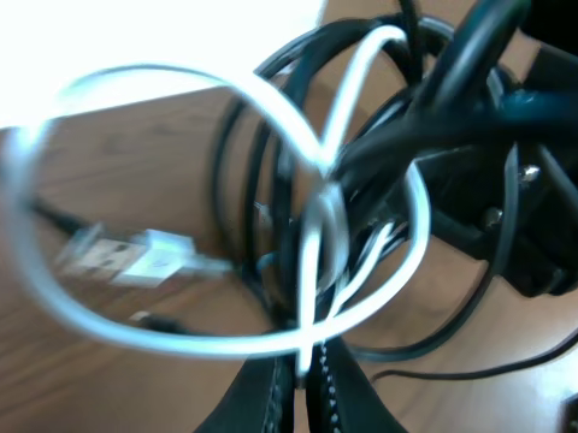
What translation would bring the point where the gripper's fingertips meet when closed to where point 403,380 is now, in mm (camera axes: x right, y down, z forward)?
(123, 145, 324)

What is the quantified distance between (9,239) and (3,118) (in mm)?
196

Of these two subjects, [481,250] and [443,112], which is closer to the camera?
[443,112]

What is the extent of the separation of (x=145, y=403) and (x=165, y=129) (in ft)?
1.359

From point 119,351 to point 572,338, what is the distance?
1.934ft

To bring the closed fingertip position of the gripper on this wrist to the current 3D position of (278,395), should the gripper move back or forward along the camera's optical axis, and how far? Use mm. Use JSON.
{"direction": "back", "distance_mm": 25}

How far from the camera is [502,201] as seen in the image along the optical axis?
151mm

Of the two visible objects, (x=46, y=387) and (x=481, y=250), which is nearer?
(x=481, y=250)

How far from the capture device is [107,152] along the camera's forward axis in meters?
0.537

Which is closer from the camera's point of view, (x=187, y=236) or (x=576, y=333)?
(x=187, y=236)

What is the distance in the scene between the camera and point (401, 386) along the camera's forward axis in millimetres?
413

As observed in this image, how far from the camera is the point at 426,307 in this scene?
509 millimetres

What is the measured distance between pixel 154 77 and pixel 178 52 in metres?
0.057

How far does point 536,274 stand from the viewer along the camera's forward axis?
16.0 cm

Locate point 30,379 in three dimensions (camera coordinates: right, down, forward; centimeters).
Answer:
(-20.7, 13.1, 31.8)

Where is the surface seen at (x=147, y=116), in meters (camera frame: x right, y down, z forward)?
(-0.223, -0.159, 0.625)

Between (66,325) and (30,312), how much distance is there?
3.4cm

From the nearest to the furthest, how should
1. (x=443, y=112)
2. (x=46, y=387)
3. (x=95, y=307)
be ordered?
(x=443, y=112) < (x=46, y=387) < (x=95, y=307)

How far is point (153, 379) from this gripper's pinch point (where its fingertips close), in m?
0.299

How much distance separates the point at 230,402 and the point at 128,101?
25.74 inches

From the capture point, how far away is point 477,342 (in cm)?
49.2

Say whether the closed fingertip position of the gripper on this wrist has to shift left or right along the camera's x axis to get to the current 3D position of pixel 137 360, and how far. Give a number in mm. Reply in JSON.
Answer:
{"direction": "left", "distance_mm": 138}

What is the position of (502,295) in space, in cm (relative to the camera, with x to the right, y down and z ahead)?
(32.2, 11.9, 57.3)

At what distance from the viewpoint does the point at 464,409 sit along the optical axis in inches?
16.37

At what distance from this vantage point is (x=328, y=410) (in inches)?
2.54

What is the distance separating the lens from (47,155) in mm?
498

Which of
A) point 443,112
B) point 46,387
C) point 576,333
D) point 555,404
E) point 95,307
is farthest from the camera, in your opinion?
point 576,333
